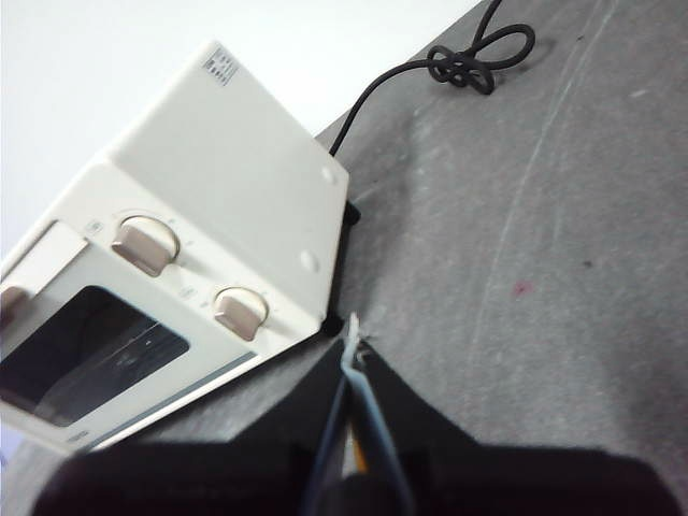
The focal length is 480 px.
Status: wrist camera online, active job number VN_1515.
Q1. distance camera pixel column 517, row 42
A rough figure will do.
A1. about 48 centimetres

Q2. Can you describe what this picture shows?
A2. A white toaster oven sits on a grey surface with a black cord bundled behind it, seen at a tilt with a dark gripper at the bottom edge.

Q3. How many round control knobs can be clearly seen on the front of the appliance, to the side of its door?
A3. There are two knobs.

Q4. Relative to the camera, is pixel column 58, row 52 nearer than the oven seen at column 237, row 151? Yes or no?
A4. no

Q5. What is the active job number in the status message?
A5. The active job number is VN_1515.

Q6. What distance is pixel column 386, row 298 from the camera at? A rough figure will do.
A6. about 36 centimetres

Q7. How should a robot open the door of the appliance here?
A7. Grip the door's handle and pull it gently, while keeping the light appliance from sliding.

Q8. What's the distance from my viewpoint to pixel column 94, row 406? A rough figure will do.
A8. about 44 centimetres

